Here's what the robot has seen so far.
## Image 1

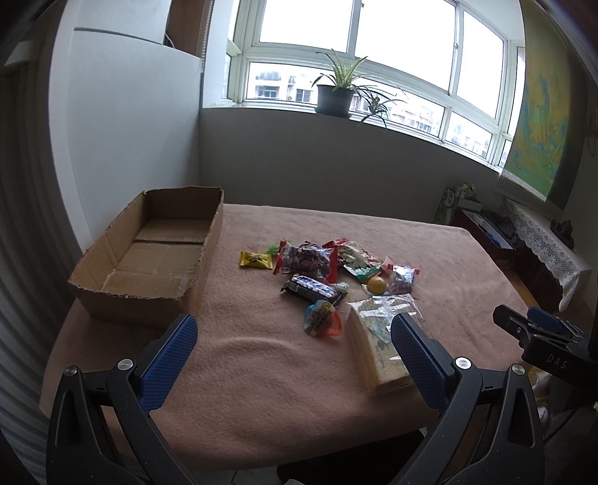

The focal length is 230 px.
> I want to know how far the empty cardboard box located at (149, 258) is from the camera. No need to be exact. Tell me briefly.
Maybe 30cm.
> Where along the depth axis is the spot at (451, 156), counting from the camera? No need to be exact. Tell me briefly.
The camera is 81cm from the spot at (451, 156).
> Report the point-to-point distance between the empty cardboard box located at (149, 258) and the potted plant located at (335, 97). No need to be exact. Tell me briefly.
Around 77cm, point to point.
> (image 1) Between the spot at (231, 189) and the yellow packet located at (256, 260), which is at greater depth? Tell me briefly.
The spot at (231, 189) is deeper.
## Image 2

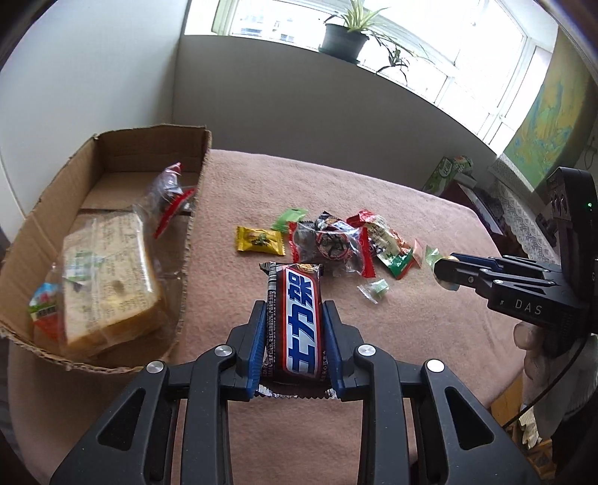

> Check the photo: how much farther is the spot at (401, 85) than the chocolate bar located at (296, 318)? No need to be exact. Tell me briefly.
48cm behind.
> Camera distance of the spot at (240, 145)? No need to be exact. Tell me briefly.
That's 72cm.
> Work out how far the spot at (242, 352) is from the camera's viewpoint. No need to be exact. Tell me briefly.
Close to 8cm.
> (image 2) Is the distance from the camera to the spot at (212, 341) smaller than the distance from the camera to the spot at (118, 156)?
yes
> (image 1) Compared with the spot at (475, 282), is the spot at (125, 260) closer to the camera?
yes
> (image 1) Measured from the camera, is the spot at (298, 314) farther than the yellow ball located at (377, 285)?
no
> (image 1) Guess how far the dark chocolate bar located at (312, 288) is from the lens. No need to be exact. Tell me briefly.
28cm, roughly.
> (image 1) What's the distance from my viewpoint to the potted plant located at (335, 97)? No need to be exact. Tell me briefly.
Its depth is about 69cm.
